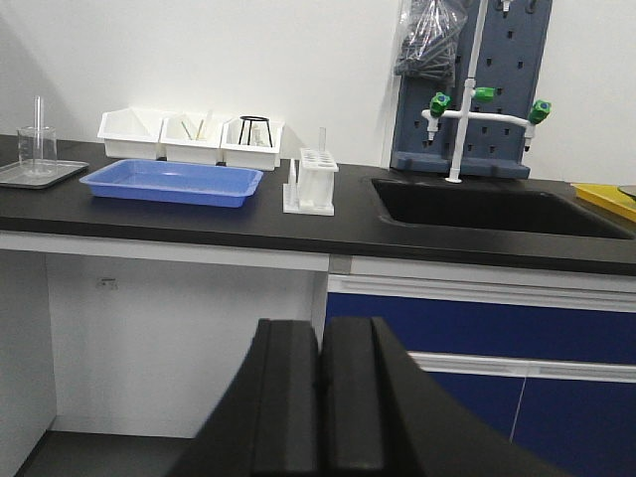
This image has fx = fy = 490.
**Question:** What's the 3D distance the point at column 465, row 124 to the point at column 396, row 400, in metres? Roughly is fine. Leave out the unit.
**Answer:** 1.36

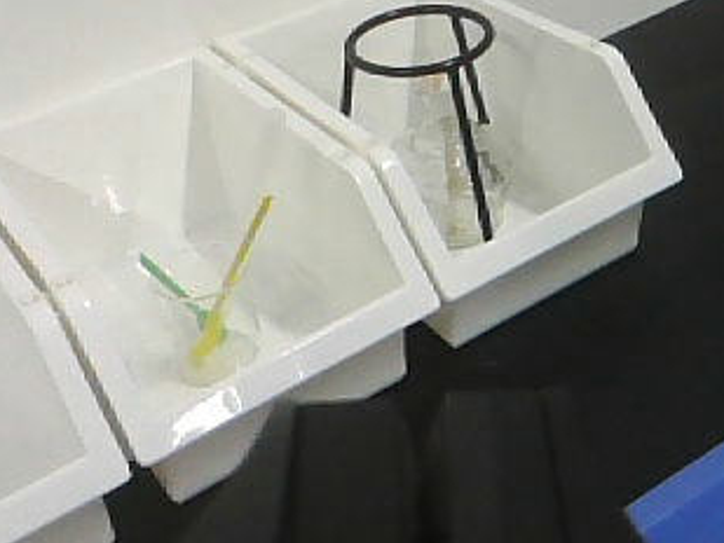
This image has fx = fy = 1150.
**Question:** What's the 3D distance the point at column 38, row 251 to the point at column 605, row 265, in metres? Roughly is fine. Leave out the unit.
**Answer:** 0.30

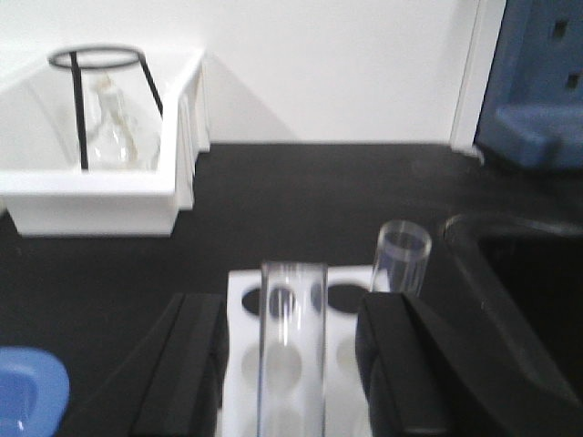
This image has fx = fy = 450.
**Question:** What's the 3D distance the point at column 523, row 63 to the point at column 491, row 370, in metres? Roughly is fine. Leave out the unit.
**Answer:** 0.54

